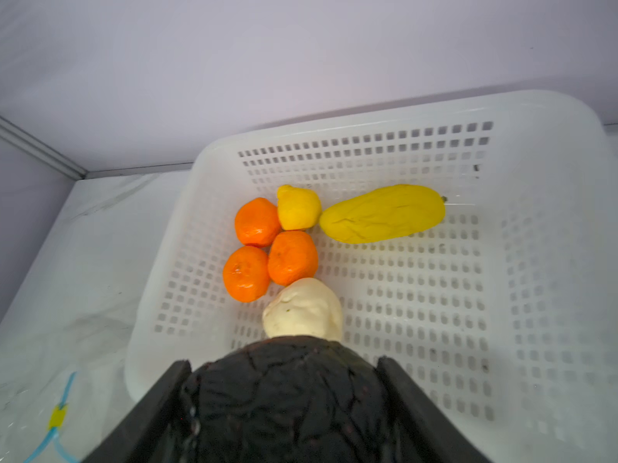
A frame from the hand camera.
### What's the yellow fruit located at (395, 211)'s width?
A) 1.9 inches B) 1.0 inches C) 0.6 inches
A

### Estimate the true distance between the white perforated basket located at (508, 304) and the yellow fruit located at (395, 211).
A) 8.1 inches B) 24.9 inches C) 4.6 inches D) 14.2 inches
C

